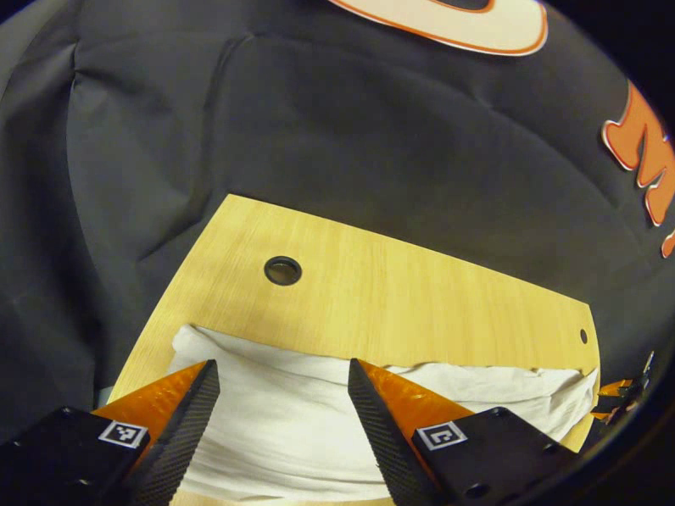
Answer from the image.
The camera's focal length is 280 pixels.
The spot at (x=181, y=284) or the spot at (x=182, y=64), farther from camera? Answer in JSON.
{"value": "spot at (x=181, y=284)"}

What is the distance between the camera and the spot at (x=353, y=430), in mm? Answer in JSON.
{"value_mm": 268}

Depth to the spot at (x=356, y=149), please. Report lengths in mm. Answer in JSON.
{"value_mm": 372}

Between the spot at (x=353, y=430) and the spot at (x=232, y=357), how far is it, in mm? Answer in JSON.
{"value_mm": 187}

